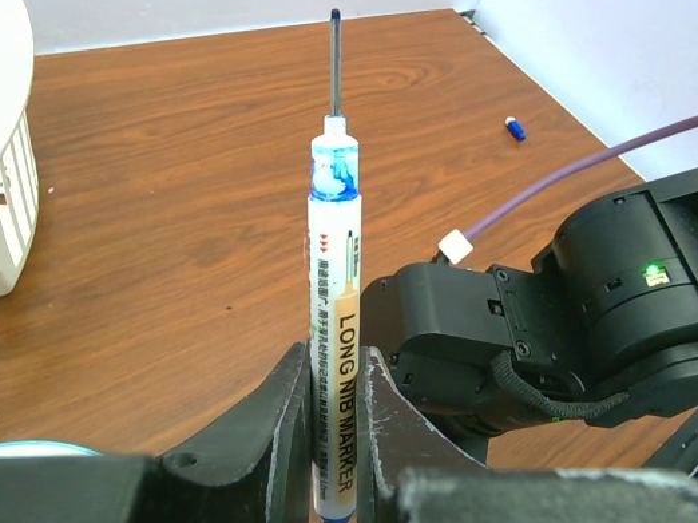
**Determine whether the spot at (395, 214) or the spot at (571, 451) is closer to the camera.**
the spot at (571, 451)

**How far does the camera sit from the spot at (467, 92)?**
approx. 30.0 inches

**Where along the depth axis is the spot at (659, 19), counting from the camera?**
approx. 28.0 inches

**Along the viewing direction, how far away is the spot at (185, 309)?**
approx. 17.7 inches

